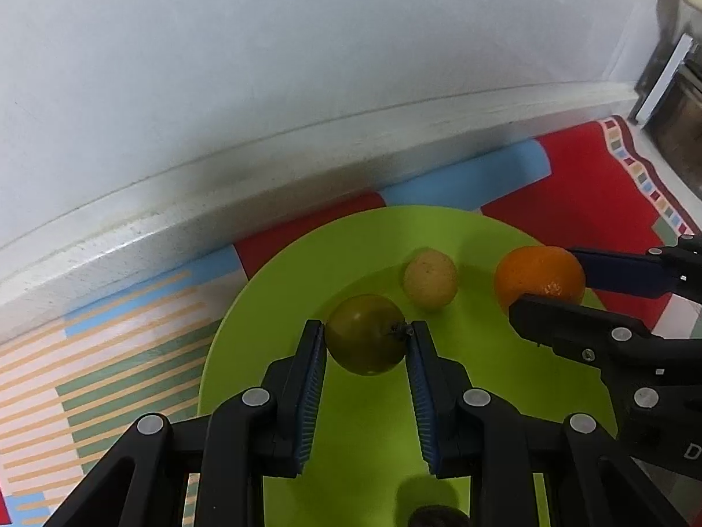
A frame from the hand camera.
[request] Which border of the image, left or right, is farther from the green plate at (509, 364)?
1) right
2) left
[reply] 2)
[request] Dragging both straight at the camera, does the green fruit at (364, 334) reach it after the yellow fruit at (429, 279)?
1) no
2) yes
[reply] 1)
